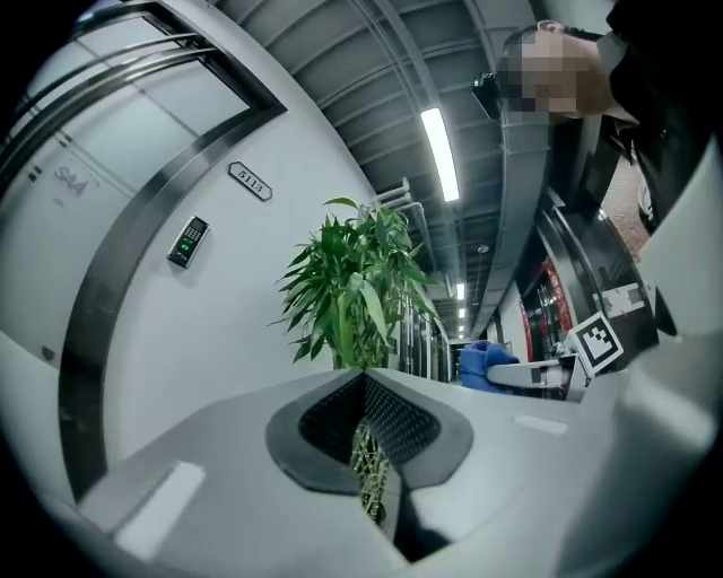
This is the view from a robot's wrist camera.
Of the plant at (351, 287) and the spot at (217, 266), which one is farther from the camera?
The spot at (217, 266).
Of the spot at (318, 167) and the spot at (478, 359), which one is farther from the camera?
The spot at (318, 167).
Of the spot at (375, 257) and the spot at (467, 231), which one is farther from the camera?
The spot at (467, 231).
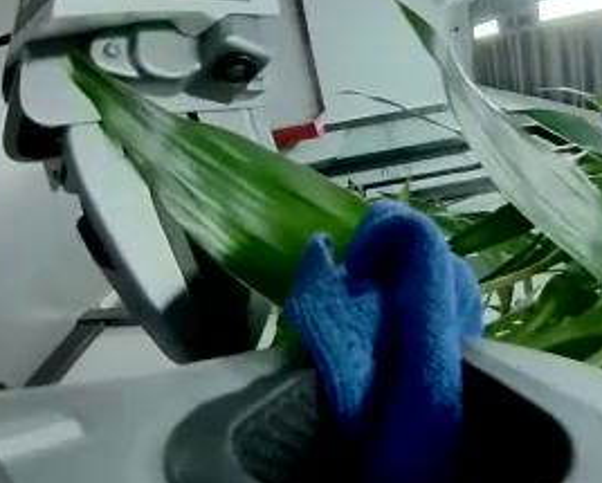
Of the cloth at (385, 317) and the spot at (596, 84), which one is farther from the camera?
The spot at (596, 84).
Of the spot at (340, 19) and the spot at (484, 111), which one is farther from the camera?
The spot at (340, 19).
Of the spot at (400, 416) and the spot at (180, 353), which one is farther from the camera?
The spot at (180, 353).
